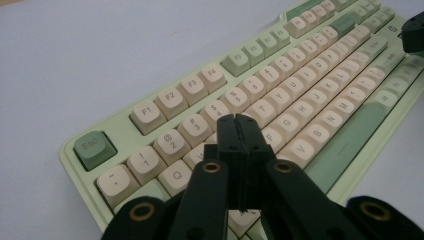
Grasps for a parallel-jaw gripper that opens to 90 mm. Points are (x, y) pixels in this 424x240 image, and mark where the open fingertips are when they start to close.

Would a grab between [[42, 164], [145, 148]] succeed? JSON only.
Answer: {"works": false, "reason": "blocked"}

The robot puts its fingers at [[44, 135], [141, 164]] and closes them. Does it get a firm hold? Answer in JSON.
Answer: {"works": false, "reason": "blocked"}

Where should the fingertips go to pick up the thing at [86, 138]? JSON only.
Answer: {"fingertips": [[61, 169], [125, 132]]}

